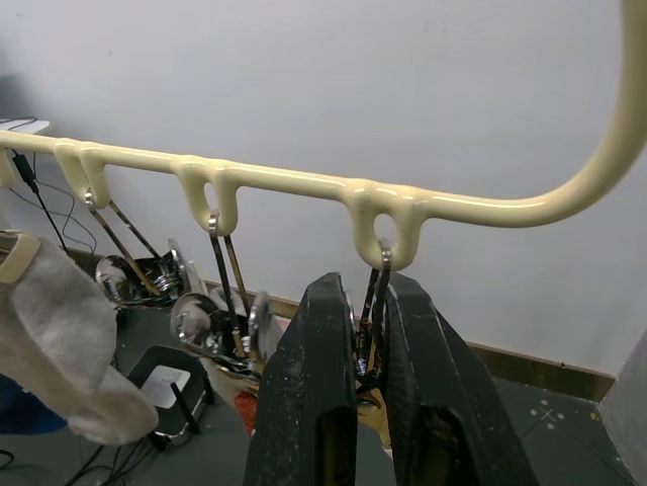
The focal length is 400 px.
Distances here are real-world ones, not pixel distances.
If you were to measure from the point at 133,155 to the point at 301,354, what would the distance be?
101 mm

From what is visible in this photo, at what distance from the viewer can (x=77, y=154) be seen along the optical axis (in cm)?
11.9

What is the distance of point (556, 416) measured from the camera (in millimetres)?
923

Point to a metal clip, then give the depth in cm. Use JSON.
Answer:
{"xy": [373, 304], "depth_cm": 9.1}

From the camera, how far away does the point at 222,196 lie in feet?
0.371

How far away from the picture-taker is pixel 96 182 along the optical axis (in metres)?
0.126

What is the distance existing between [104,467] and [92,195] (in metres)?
1.002

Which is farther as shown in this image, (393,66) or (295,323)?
(393,66)

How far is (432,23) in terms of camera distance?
2.169ft

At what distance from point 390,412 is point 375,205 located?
0.143 feet

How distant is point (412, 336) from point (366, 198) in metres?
0.032

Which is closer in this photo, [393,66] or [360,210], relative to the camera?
[360,210]

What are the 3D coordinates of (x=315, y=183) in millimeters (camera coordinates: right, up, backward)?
(-2, 13, -96)

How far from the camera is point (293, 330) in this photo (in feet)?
0.243

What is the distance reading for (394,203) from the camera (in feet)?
0.283

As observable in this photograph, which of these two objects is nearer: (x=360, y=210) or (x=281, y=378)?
(x=281, y=378)

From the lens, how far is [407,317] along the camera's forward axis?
3.03 inches

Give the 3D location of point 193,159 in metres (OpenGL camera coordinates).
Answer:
(-0.038, 0.023, -0.112)
